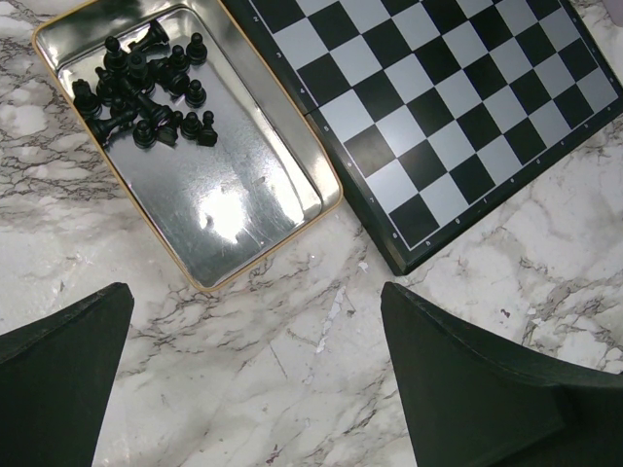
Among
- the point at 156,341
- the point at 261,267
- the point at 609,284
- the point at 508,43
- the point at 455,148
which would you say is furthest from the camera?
the point at 609,284

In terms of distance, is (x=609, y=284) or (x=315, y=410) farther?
(x=609, y=284)

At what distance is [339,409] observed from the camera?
31.5 centimetres

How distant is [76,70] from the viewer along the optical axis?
11.05 inches

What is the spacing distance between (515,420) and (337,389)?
261 millimetres

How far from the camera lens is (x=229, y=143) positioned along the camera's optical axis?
0.31m

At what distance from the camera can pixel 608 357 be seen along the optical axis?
0.39 m

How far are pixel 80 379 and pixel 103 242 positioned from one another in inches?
7.78

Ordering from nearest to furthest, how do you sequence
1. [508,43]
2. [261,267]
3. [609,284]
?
[261,267]
[508,43]
[609,284]

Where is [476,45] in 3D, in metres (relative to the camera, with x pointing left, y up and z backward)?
(-0.137, 0.158, -0.365)

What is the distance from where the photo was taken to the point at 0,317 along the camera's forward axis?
25.6 centimetres

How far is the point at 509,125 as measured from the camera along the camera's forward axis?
366mm

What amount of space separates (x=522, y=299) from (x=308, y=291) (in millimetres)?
189

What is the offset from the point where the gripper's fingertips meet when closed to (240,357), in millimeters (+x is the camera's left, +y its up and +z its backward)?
(31, -69, -150)

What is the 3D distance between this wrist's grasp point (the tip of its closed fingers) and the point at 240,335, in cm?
16.4

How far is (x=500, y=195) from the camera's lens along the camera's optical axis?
0.36 metres

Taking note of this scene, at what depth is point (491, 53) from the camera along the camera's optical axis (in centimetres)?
36.8

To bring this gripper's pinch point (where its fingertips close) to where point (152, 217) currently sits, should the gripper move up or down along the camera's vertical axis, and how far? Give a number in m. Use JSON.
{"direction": "up", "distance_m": 0.032}

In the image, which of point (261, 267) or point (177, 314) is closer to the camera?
point (177, 314)

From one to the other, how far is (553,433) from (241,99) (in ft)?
0.98

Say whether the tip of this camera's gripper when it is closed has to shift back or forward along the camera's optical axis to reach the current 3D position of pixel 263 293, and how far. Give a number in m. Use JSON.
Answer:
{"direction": "forward", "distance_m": 0.160}

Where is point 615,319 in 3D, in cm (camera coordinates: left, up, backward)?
(-27.1, -7.7, -39.7)

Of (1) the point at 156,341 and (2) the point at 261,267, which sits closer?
(1) the point at 156,341

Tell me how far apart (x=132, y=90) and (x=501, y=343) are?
10.87 inches

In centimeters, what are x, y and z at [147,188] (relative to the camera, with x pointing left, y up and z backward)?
(11.7, 3.2, -29.0)

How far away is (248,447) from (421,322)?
0.23m

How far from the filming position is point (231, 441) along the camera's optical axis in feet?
0.95
